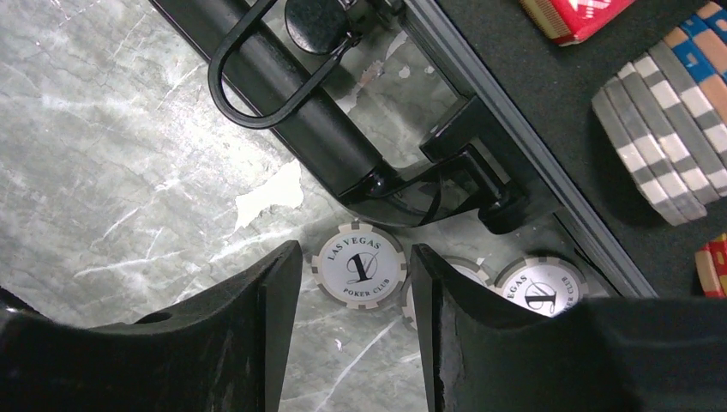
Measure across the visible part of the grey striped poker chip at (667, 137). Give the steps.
Physical size: about 3.4 cm
Endpoints: (623, 68), (709, 202)
Size in pixels = sqrt((709 - 623)^2 + (202 - 68)^2) = 159 px
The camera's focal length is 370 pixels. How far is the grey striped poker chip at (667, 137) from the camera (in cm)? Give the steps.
Distance = focal length * physical size / size in pixels = 370 * 3.4 / 159 = 7.9 cm
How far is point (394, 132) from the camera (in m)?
0.138
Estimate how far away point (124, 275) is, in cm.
16.6
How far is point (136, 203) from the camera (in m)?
0.155
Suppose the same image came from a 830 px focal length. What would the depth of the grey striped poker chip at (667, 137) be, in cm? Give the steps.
Distance = focal length * physical size / size in pixels = 830 * 3.4 / 159 = 17.7 cm
